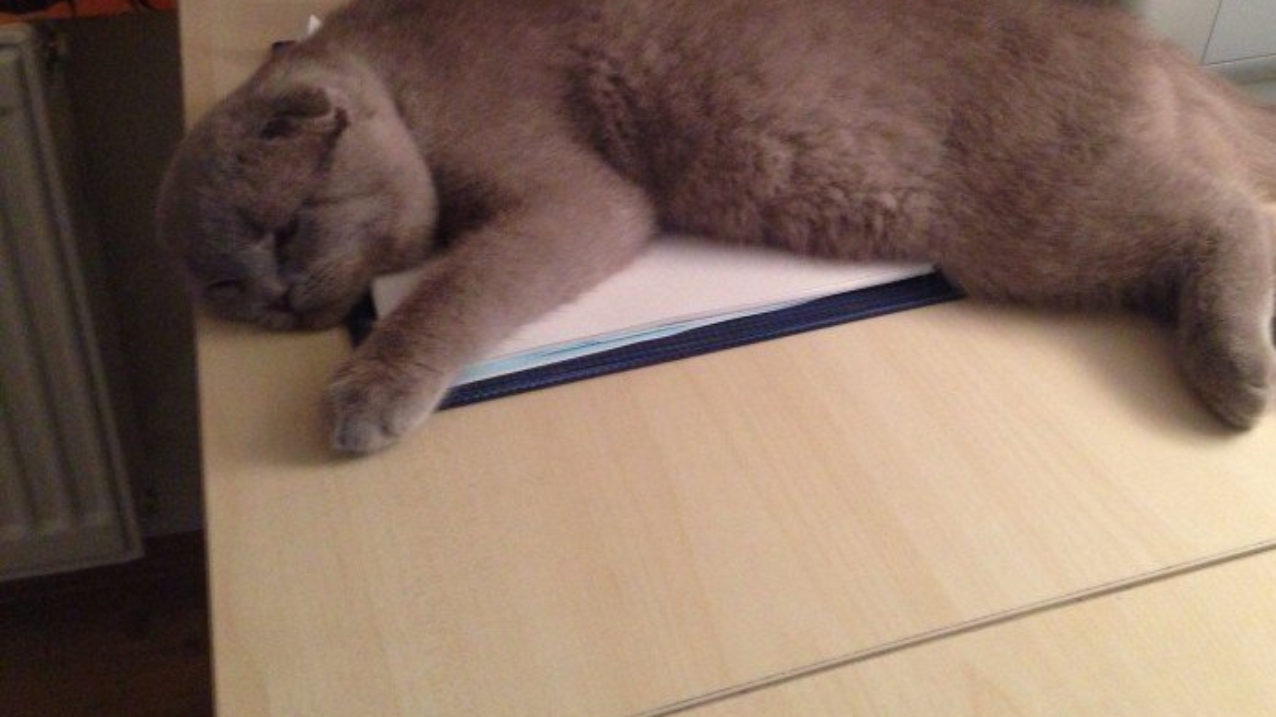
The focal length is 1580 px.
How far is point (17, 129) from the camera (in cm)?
96.3
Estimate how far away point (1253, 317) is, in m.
0.66
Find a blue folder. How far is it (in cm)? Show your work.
Pixel: (695, 339)
Edges: (353, 339), (960, 295)
Apparent size = √((960 - 353)² + (339 - 295)²) = 609 px
Physical size ≈ 26.0 cm
Distance from the camera = focal length · physical size / apparent size = 1580 · 26.0 / 609 = 67.5 cm
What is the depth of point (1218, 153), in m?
0.74
